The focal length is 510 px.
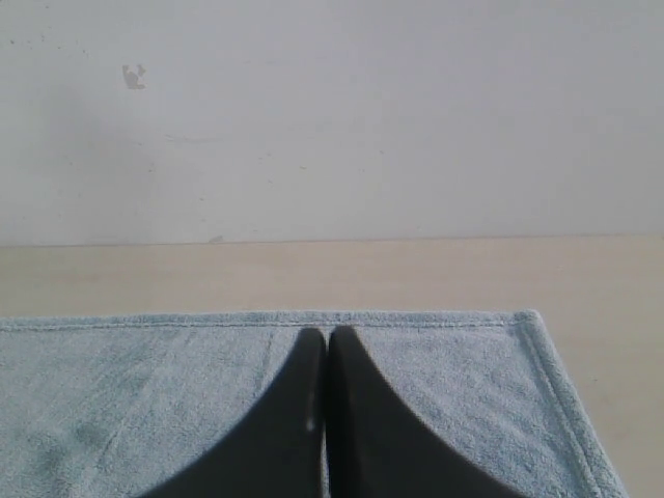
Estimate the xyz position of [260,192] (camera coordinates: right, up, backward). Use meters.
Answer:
(-0.094, 0.045, -0.682)

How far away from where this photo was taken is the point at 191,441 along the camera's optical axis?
1.248ft

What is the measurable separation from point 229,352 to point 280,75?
32.7 cm

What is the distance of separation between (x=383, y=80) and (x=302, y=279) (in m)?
0.254

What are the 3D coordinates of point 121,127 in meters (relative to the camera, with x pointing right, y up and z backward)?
(-0.266, 0.126, -0.654)

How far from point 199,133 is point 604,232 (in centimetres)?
53.8

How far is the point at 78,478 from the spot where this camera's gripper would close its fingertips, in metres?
0.326

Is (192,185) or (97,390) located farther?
(192,185)

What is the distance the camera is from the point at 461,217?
67.6cm

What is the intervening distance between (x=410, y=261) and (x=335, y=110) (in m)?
0.207

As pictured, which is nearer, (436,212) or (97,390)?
(97,390)

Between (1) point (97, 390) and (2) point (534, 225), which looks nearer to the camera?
(1) point (97, 390)

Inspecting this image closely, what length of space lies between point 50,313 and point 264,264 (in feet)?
0.796

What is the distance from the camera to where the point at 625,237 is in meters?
0.660

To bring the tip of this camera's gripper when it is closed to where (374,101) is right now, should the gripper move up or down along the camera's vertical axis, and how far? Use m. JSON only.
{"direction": "up", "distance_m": 0.183}

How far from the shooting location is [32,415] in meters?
0.416

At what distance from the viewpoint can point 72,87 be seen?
2.083 ft

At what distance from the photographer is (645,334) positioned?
46.9 cm

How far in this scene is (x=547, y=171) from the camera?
640 mm

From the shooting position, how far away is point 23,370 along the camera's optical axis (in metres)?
0.472

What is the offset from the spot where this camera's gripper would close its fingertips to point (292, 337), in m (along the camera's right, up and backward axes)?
(-0.037, -0.076, -0.373)

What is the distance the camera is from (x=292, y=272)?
24.53 inches

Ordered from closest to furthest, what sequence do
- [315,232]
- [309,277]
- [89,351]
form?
1. [89,351]
2. [309,277]
3. [315,232]

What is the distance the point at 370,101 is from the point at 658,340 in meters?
0.384

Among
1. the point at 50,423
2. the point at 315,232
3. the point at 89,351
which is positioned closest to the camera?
the point at 50,423

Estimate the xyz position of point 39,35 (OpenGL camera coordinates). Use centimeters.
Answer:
(-34.4, 22.5, -60.9)

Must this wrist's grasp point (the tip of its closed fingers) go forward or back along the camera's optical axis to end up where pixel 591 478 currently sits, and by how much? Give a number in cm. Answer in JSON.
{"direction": "forward", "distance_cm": 21.4}
